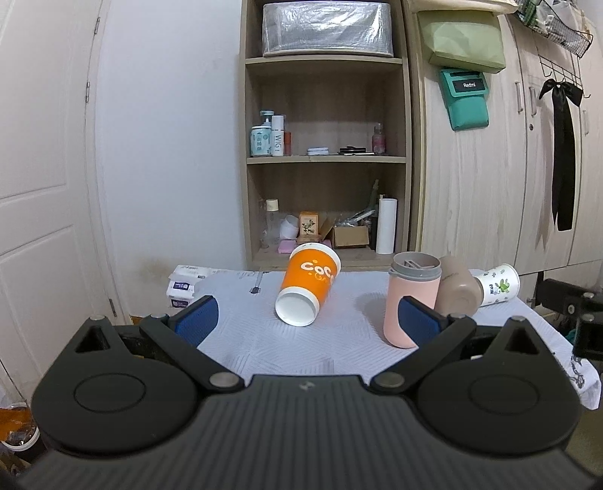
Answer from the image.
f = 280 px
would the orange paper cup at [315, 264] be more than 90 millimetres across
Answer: no
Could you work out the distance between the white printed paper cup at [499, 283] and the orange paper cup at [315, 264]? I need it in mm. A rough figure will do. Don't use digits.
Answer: three hundred fourteen millimetres
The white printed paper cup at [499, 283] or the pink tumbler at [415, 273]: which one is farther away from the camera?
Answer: the white printed paper cup
